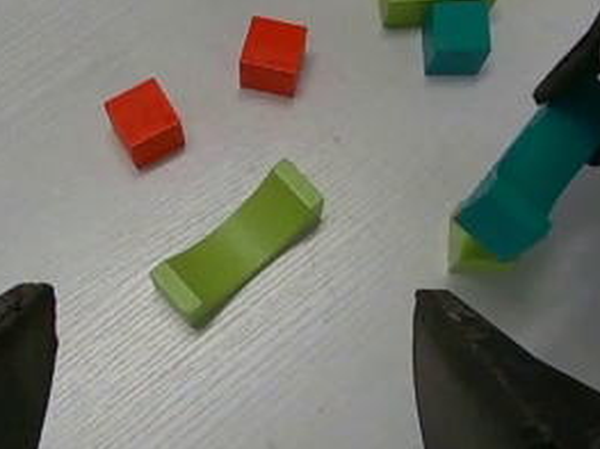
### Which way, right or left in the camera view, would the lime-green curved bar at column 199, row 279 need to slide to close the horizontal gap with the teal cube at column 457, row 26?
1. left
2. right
2.

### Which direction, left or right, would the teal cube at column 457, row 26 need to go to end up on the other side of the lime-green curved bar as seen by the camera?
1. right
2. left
2.

